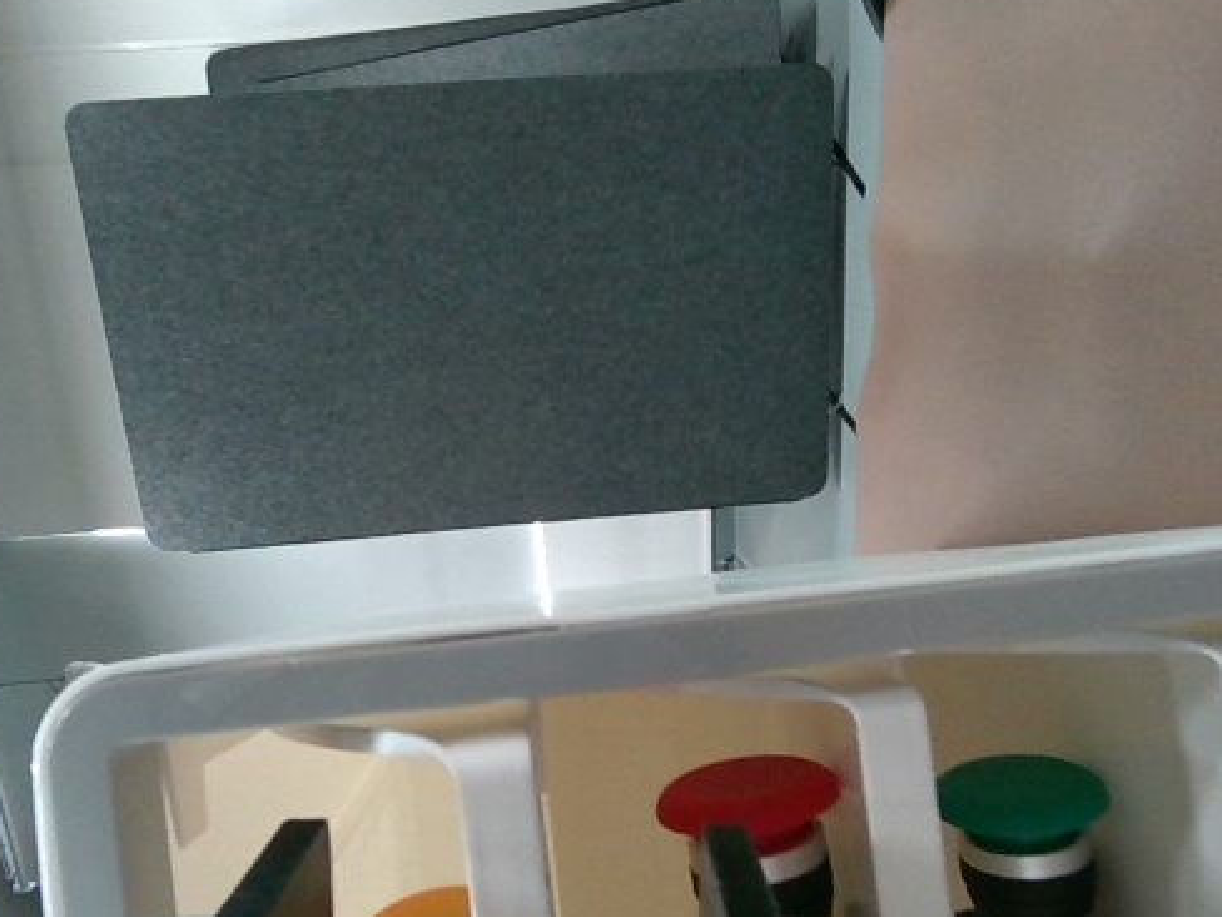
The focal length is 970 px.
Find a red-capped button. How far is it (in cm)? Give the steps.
Pixel: (767, 792)
Edges: (675, 780), (816, 815)
Size in the image = √((816 − 675)² + (815 − 780)²) = 145 px
True size ≈ 2.9 cm
Distance = focal length × true size ÷ size in the image = 970 × 2.9 ÷ 145 = 19.4 cm
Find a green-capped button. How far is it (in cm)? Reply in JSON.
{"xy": [1017, 800], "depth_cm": 22.3}
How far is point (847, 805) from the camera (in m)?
0.18
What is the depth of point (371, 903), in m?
0.20
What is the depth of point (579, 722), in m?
0.20
